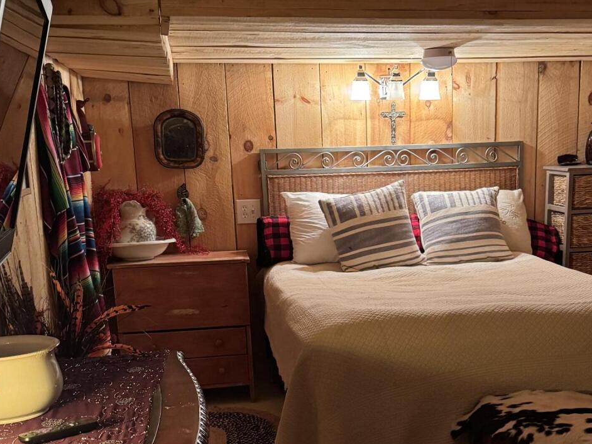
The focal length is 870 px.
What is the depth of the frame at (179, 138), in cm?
481.6
